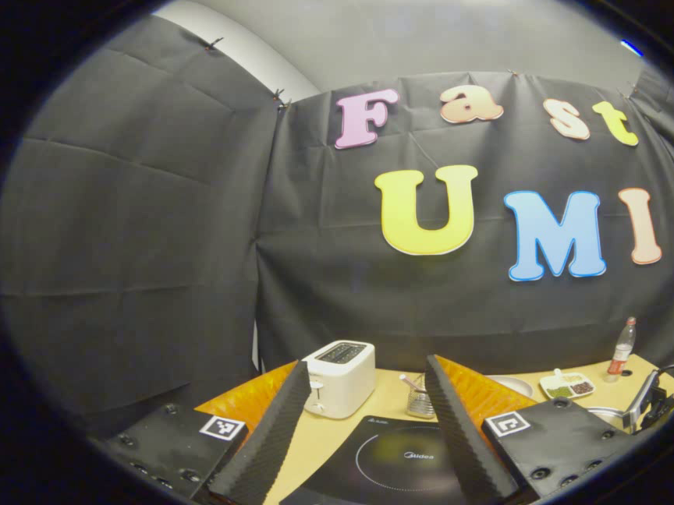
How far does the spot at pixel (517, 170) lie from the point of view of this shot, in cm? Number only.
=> 63.8
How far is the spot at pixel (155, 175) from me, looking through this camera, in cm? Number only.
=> 59.8
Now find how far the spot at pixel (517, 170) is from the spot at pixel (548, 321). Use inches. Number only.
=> 22.9
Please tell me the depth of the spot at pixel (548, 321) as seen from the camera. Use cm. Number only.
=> 54.0
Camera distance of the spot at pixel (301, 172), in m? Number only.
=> 1.032
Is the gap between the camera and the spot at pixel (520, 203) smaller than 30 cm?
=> No.
